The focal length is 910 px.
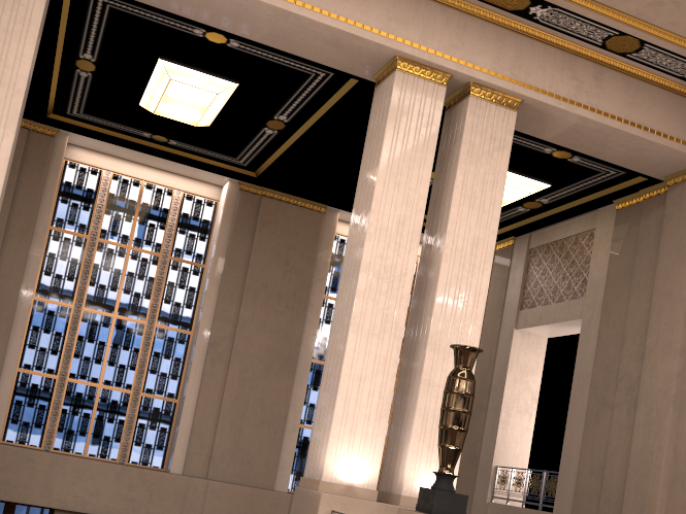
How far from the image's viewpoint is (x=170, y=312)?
57.1 feet

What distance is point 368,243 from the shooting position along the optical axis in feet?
36.1

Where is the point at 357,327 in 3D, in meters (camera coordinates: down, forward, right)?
(0.84, 10.78, 0.17)

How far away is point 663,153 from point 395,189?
13.7 feet

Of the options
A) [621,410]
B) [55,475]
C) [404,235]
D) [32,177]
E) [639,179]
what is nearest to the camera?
[404,235]

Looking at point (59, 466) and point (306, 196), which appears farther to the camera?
point (306, 196)

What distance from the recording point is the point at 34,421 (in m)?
16.2

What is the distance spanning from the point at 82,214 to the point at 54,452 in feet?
14.6

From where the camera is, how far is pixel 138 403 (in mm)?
16883

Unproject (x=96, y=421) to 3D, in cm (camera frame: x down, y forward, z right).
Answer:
(305, 1657, -456)

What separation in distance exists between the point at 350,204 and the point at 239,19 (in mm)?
6826

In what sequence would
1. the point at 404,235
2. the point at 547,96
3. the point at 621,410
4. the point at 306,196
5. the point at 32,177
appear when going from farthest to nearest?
the point at 306,196 > the point at 32,177 > the point at 621,410 > the point at 547,96 > the point at 404,235

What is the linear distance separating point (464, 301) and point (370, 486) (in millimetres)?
2595

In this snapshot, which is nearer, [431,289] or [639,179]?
[431,289]

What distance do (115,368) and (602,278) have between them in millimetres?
8890

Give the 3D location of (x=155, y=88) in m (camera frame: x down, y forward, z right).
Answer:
(-2.51, 14.03, -2.82)

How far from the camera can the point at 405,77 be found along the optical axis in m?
11.5

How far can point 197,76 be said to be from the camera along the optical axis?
13.4 meters

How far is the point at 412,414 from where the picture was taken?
10949 mm

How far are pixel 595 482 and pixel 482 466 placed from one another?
11.6 feet

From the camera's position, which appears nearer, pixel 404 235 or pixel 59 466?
pixel 404 235

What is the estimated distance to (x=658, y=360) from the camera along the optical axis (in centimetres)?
1268

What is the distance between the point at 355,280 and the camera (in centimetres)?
1097
